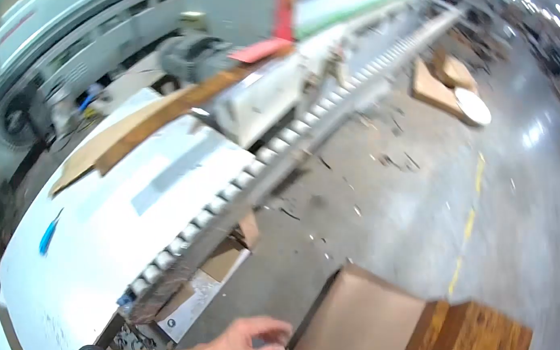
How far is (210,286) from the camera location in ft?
3.529

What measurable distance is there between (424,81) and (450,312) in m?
2.277

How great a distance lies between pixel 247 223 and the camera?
1109mm

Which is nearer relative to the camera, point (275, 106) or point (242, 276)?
point (275, 106)

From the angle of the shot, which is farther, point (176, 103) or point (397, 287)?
point (397, 287)

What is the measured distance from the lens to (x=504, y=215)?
4.768 feet

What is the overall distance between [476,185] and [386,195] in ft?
2.986

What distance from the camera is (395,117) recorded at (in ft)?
6.532

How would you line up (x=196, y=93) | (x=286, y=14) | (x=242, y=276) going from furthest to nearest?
(x=242, y=276) > (x=286, y=14) > (x=196, y=93)

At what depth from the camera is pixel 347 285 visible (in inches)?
44.88

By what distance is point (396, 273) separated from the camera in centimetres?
127.6

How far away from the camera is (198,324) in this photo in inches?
44.12

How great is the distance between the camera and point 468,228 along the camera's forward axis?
1.417m

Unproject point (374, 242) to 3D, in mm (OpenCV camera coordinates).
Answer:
(557, 403, 1376)

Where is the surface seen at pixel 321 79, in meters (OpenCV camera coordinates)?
(0.209, -0.509, 1.248)

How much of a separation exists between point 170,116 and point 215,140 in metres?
0.170

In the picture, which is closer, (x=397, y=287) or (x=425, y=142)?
(x=397, y=287)

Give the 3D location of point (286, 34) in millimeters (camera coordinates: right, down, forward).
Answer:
(10, -535, 849)

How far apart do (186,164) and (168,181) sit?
78mm

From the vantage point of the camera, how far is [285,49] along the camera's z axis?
827mm

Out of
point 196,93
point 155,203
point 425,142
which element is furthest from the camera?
point 425,142

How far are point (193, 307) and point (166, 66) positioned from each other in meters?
1.160

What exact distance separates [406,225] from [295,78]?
1.121 m
